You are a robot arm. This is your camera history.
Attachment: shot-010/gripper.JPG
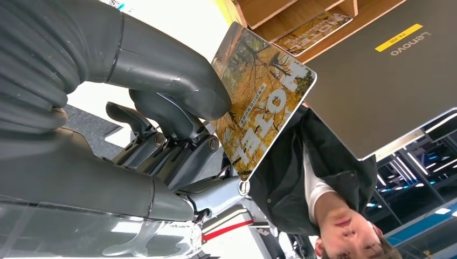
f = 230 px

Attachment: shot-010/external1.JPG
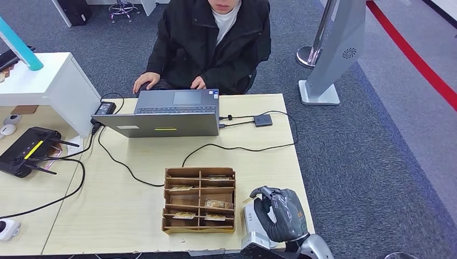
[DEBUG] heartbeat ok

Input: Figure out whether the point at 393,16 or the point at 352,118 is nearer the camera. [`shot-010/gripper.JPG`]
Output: Should be the point at 352,118.
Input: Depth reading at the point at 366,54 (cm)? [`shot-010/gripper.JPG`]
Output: Its depth is about 38.3 cm.
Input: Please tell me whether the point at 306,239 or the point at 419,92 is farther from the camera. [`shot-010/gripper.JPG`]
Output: The point at 306,239, by depth.
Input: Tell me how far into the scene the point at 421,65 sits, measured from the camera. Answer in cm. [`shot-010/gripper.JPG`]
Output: It's 33.5 cm away.
